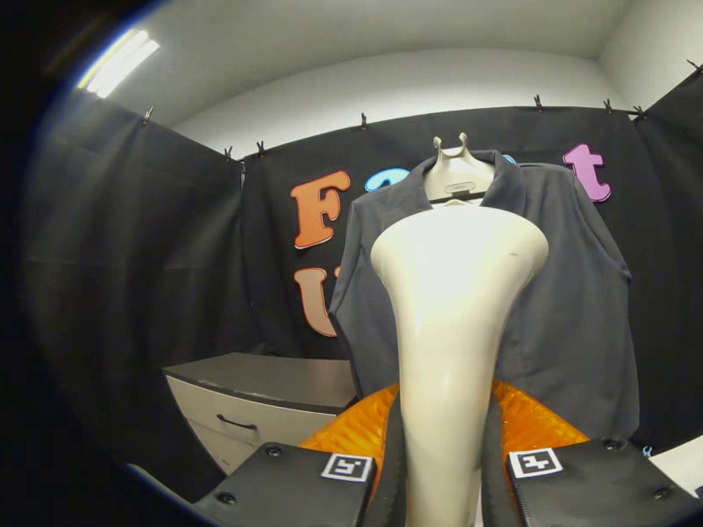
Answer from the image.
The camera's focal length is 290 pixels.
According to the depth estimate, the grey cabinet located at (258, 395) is 534 mm from the camera.
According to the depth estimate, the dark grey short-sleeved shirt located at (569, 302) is 351 mm from the camera.
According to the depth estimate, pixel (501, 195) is 429 mm from the camera.
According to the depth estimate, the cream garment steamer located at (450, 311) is 109 mm from the camera.
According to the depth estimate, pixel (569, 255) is 365 mm from the camera.
